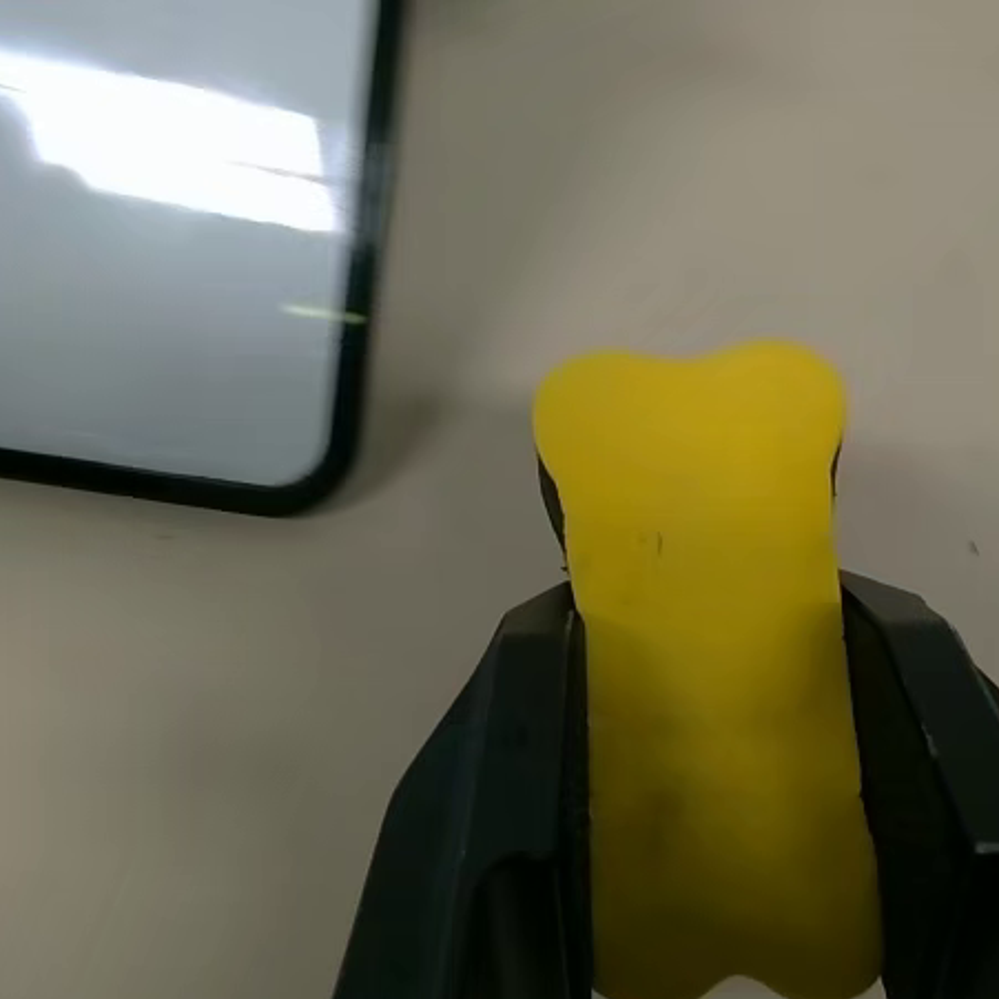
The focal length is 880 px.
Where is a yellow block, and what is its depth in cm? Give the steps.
Location: (689, 466)
Endpoints: (685, 362), (727, 975)
Span in pixels = √((727 − 685)² + (975 − 362)²) = 614 px
Actual span ≈ 6.0 cm
Depth = focal length × actual span / span in pixels = 880 × 6.0 / 614 = 8.6 cm
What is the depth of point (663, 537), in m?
0.089
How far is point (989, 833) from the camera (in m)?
0.062
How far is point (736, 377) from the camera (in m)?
0.096
